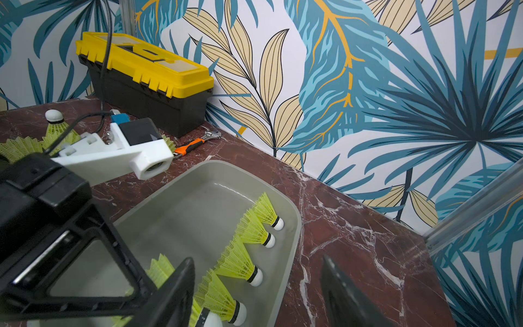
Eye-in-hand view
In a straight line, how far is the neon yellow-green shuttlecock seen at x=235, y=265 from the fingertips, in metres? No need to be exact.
Roughly 0.23 m.
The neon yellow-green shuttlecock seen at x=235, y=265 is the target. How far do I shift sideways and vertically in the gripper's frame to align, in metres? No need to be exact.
Left by 0.04 m and down by 0.18 m.
